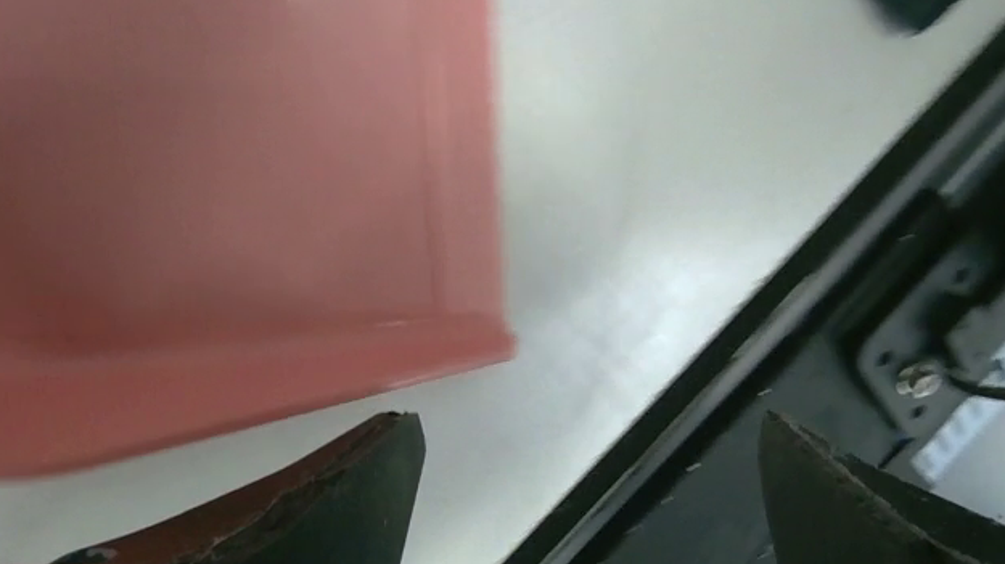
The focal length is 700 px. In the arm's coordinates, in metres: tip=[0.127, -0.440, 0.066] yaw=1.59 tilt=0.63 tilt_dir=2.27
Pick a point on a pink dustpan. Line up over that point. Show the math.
Pink dustpan: pixel (192, 190)
Spot straight below the gripper: (516, 340)
Error right in the picture ≈ -0.064 m
Error up in the picture ≈ 0.049 m
Picture right, in the arm's axes = (cos(yaw), sin(yaw)) = (cos(1.59), sin(1.59)) = (-0.019, 1.000)
Picture up, in the arm's axes = (-sin(yaw), cos(yaw)) = (-1.000, -0.019)
Move = error right × picture right + error up × picture up = -0.064 × (-0.019, 1.000) + 0.049 × (-1.000, -0.019) = (-0.048, -0.065) m
Goal = tip + move = (0.127, -0.440) + (-0.048, -0.065) = (0.079, -0.505) m
Distance to move = √((-0.048)² + (-0.065)²) = 0.081 m
Lined up before the move (within 0.02 m)? 0.081 ≥ 0.02, so no
